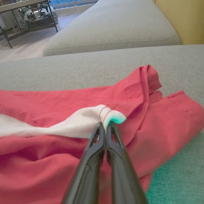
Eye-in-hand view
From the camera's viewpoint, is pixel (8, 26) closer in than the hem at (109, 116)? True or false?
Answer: false
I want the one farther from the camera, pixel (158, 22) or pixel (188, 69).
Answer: pixel (158, 22)
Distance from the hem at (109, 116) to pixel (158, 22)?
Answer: 0.659 m
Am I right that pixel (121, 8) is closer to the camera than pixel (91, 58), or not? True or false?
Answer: false
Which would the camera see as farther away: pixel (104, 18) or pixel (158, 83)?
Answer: pixel (104, 18)
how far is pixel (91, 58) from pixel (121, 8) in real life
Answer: 0.756 m
